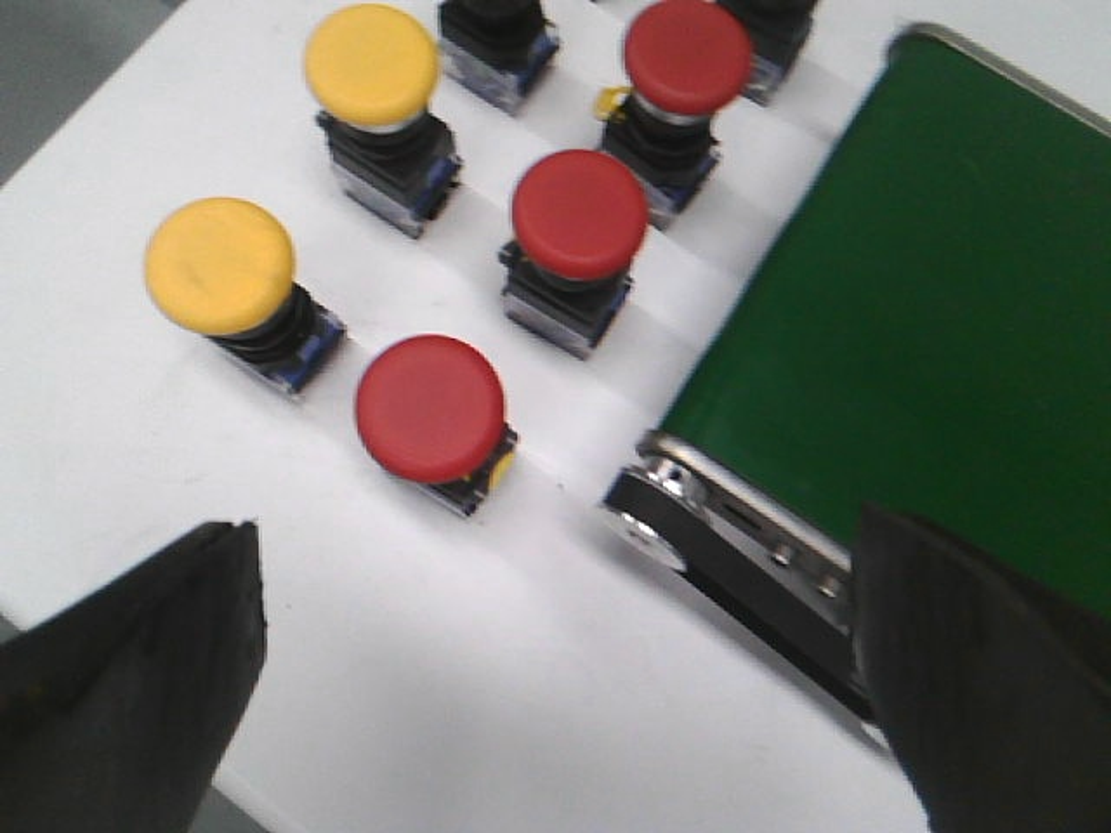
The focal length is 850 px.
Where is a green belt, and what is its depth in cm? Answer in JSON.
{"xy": [920, 382], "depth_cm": 23.1}
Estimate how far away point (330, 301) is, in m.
0.306
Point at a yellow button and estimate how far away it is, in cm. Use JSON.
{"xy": [219, 266], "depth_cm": 22.9}
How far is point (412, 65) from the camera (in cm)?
24.9
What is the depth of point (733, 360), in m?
0.230
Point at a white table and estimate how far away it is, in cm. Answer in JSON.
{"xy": [573, 696], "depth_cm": 27.1}
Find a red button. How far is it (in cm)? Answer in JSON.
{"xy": [429, 408], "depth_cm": 21.9}
